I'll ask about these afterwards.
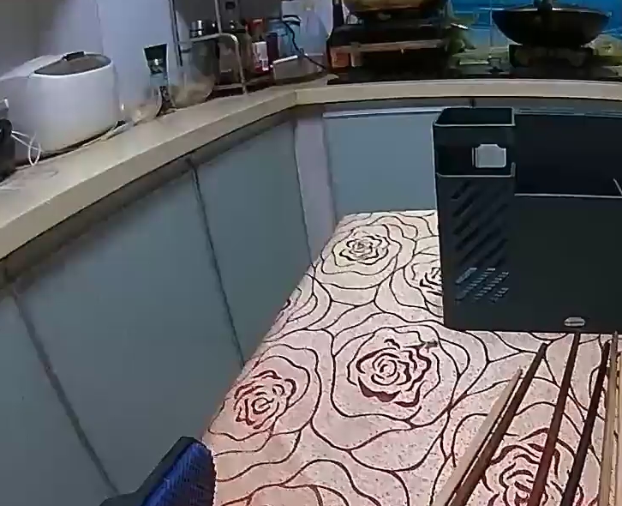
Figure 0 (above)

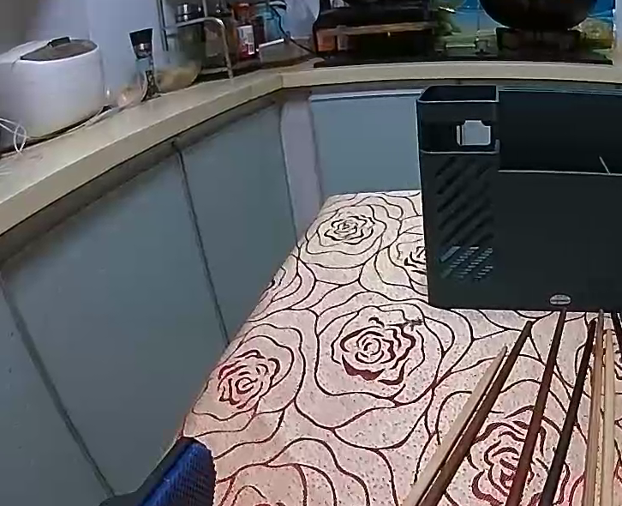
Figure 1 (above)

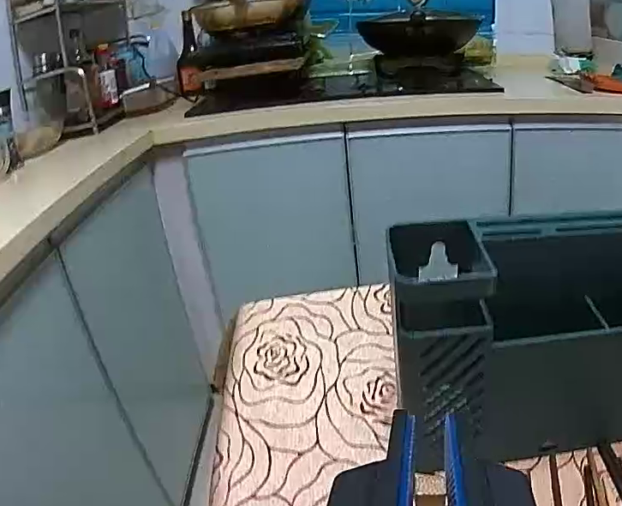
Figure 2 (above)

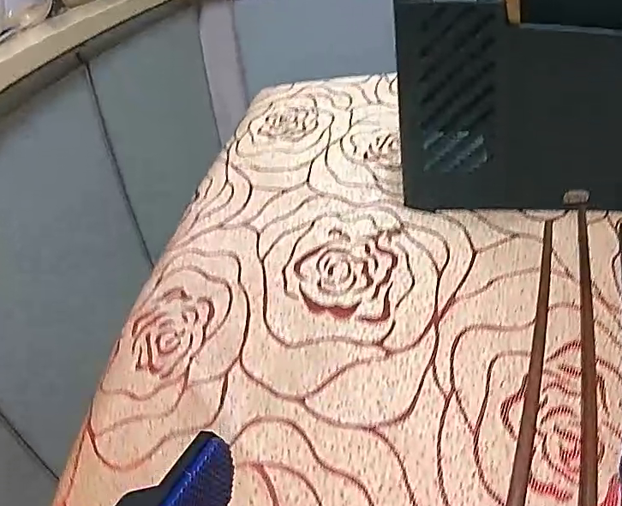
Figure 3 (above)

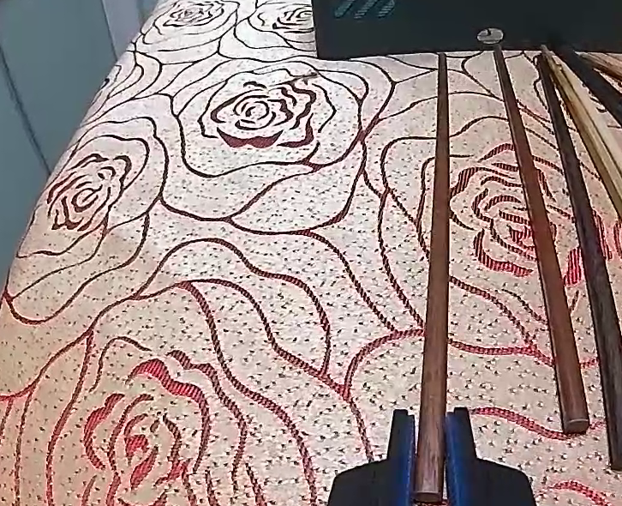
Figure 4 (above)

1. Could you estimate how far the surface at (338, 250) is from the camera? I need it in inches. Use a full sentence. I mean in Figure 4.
The photo places the surface at (338, 250) at a depth of 7.1 inches.
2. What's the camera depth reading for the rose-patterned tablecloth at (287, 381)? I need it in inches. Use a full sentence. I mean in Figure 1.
In camera coordinates, the rose-patterned tablecloth at (287, 381) has a depth of 14.0 inches.
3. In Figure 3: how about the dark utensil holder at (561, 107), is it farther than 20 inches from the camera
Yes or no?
no
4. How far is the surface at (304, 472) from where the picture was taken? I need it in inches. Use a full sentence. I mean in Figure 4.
The distance between the lens and the surface at (304, 472) is 4.9 inches.
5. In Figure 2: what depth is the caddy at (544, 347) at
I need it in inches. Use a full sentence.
Measured from the camera, the caddy at (544, 347) is 11.7 inches away.
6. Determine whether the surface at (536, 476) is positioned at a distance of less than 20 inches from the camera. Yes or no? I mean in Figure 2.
yes
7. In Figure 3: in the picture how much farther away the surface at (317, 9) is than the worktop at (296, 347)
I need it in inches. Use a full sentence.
The offset in depth of the surface at (317, 9) relative to the worktop at (296, 347) is 32.4 inches.
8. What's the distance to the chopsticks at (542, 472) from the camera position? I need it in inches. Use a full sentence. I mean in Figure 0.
The chopsticks at (542, 472) appear at a camera distance of 10.0 inches.
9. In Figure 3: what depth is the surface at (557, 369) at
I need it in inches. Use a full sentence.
From where the picture was taken, the surface at (557, 369) is about 7.8 inches away.
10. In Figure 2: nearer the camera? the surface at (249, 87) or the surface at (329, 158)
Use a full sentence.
Of the surface at (249, 87) and the surface at (329, 158), the one in front from the camera's view is the surface at (329, 158).
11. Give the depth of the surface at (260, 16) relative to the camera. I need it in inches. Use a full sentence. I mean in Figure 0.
The surface at (260, 16) has a depth from the camera of 65.4 inches.
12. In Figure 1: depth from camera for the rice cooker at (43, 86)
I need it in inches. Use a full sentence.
The photo places the rice cooker at (43, 86) at a depth of 37.5 inches.
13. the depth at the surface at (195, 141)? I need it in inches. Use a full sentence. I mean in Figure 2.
The surface at (195, 141) sits 45.4 inches from the camera.
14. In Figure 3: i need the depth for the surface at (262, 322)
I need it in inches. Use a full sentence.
The camera sees the surface at (262, 322) at a depth of 10.0 inches.
